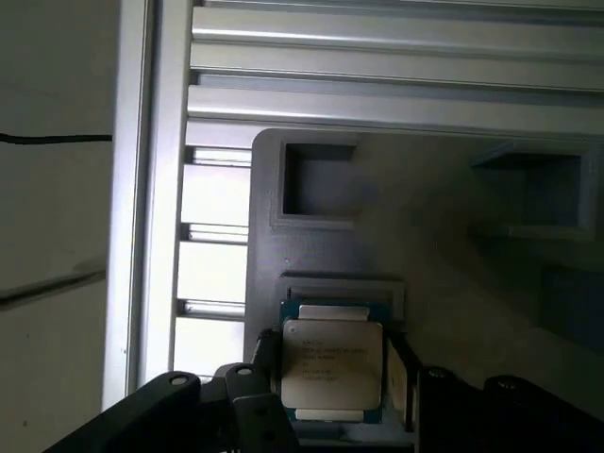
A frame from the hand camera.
What's the camera's distance to the small square silvery-topped cpu @ (333,363)? Reply in plain English. -> It's 156 mm away.
How far is point (478,236) away from point (319,257)? Reply in plain English. -> My estimate is 78 mm.
What's the camera depth reading for point (478,236)? Reply in plain English. -> Looks like 181 mm.
please estimate depth for the grey plastic tray @ (444,244)
Reply in plain English. -> 183 mm from the camera.
